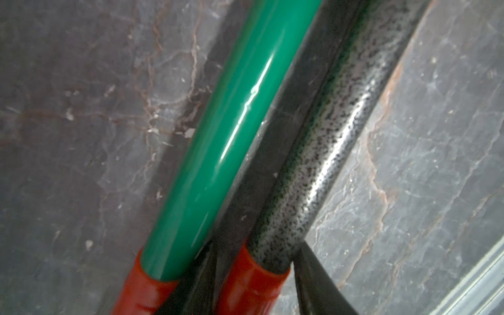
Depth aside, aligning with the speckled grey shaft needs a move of 4.4cm right and 9.2cm up.
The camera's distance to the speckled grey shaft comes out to 6.4cm.
